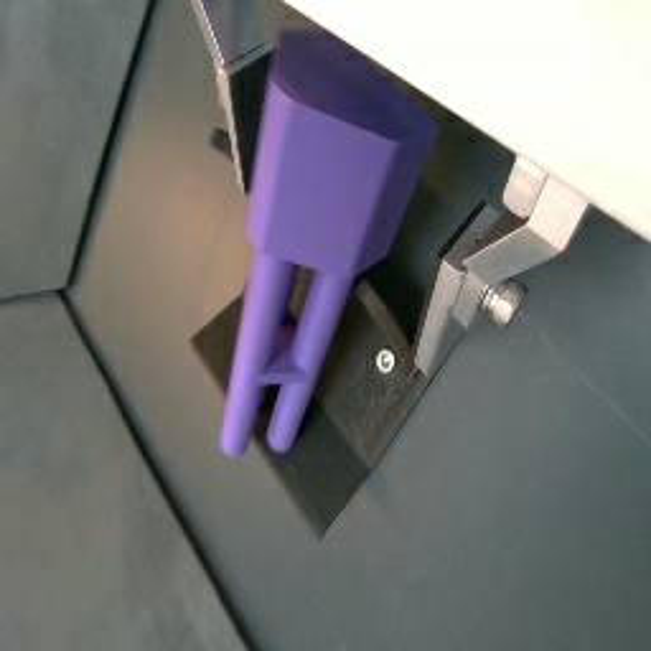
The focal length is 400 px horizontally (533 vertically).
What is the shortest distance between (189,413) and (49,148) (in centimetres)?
20.3

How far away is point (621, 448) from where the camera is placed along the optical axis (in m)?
0.171

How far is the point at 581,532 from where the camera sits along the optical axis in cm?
18.1

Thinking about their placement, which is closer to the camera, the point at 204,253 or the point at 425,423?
the point at 425,423

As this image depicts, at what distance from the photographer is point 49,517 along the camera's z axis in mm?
310

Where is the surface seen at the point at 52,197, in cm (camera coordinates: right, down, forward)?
(-23.1, -8.4, 34.1)

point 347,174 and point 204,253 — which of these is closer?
point 347,174

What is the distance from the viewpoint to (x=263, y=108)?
0.147 metres

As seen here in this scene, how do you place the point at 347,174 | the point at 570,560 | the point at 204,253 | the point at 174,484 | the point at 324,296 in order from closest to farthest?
the point at 347,174, the point at 324,296, the point at 570,560, the point at 204,253, the point at 174,484

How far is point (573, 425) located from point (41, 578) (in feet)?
1.182

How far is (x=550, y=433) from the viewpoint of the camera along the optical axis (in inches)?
7.27

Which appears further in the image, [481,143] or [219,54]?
[481,143]

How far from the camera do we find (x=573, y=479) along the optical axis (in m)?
0.181

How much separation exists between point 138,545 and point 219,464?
0.082 metres

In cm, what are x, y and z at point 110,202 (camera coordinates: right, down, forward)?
(-17.9, -8.0, 34.1)

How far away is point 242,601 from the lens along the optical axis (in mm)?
295

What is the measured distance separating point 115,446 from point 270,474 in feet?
0.492

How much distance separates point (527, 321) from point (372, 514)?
4.69 inches

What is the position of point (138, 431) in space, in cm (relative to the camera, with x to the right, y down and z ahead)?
(-15.6, 6.9, 34.3)

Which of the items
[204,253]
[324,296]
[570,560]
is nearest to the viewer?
[324,296]

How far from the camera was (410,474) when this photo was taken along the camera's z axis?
8.71 inches

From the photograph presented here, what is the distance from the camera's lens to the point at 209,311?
0.290 meters

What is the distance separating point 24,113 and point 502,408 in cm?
38.0
